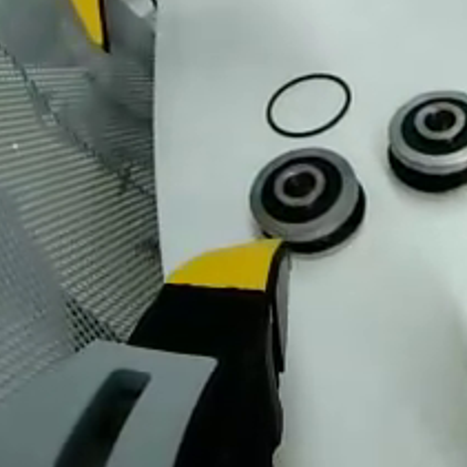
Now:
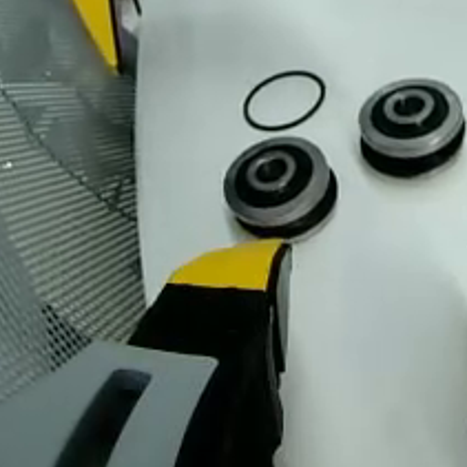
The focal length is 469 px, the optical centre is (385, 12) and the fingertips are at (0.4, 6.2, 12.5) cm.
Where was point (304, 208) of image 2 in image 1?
[333, 223]
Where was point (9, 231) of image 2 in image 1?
[26, 218]
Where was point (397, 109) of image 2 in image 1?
[428, 123]
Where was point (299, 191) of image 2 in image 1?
[329, 206]
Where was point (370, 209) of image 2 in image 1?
[398, 223]
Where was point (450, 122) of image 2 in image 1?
out of view
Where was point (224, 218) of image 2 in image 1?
[250, 229]
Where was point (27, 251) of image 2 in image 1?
[46, 239]
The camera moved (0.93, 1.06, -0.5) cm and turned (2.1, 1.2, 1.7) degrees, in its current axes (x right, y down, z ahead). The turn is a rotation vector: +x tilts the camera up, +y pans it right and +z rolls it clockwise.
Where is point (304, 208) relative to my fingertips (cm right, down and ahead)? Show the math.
Same point in image 1: (333, 223)
Lens distortion: large, but it mostly cancels out here
Corrected for the turn = (333, 223) rotated by (-2.1, -1.2, -1.7) degrees = (329, 246)
Parallax in y = 246 − 208 = 38 px
Pixels from centre = 246 − 12 = 234 px
Depth = (focal length × move down − pixels from centre × move ahead) ÷ parallax = (469 × 1.06 − 234 × (-0.5)) ÷ 38 = (497.14 − (-117)) ÷ 38 = 614.14 ÷ 38 = 16.2 cm
Right of the camera ≈ -3.0 cm
Down from the camera ≈ 7.3 cm
Offset = (right, down, depth) − fingertips = (-3.0, 7.3, 16.2) − (0.4, 6.2, 12.5) = (-3.4, 1.1, 3.7) cm
If I closed now, would that point be between the fingertips? no
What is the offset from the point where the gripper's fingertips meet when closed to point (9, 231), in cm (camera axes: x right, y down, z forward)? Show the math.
Same point in image 1: (26, 218)
Lens distortion: too large to triangulate
Estimated depth ≈ 13.6 cm
Right of the camera ≈ -16.1 cm
Down from the camera ≈ 9.4 cm
Offset = (right, down, depth) − fingertips = (-16.1, 9.4, 13.6) − (0.4, 6.2, 12.5) = (-16.5, 3.2, 1.1) cm
If I closed now, would that point be between the fingertips? no
